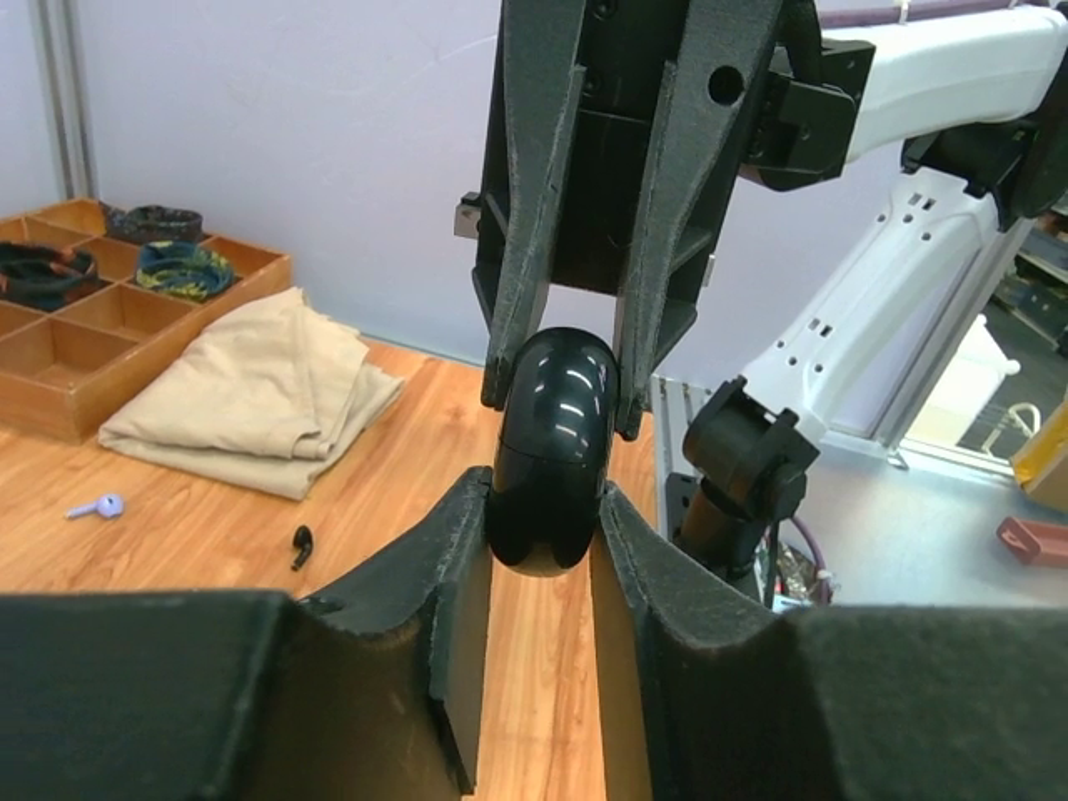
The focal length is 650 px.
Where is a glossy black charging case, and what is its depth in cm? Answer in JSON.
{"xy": [548, 453], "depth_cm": 11.0}
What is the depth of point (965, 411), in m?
1.704
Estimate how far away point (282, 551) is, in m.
0.451
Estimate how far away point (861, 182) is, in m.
0.685
